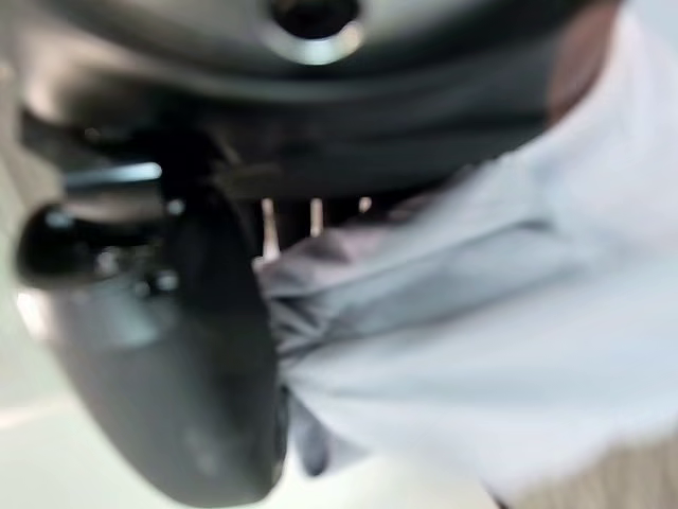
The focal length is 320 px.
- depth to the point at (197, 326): 3 in
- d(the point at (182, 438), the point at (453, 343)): 4 in
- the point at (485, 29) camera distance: 2 in
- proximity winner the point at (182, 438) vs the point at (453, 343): The point at (182, 438)
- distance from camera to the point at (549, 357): 5 in
